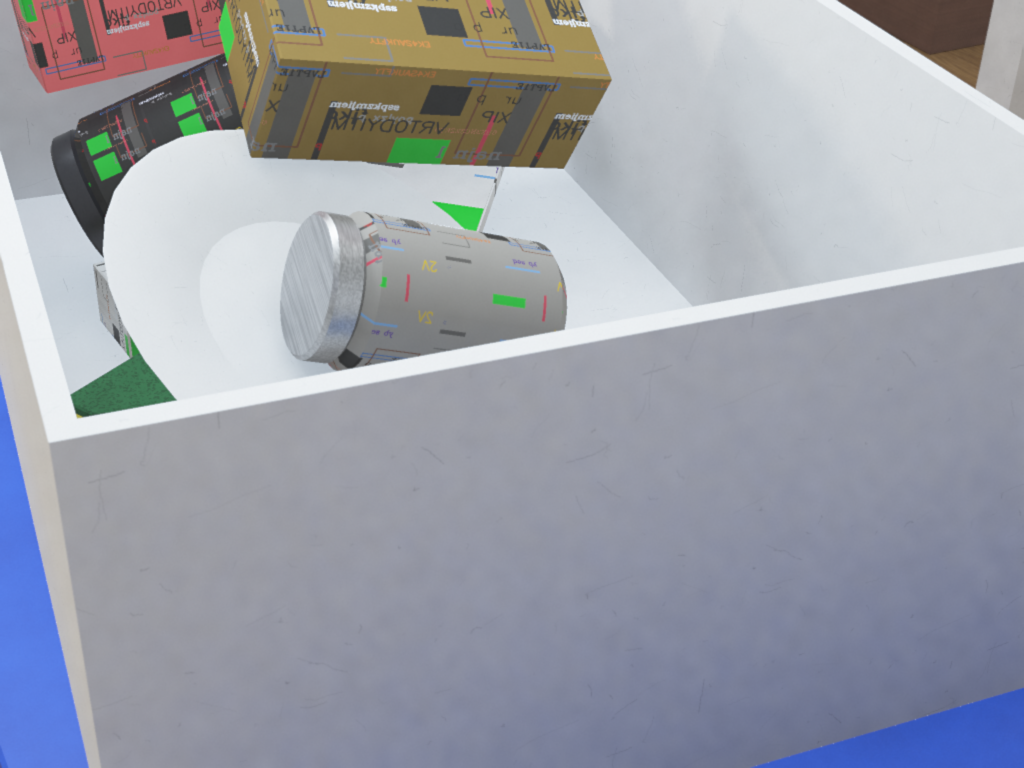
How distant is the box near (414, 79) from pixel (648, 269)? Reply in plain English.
Just about 0.276 m.
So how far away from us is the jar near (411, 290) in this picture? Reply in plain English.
About 0.662 m from the camera.
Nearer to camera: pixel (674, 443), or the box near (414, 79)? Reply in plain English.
That's pixel (674, 443).
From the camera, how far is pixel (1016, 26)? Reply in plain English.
Its depth is about 1.771 m.
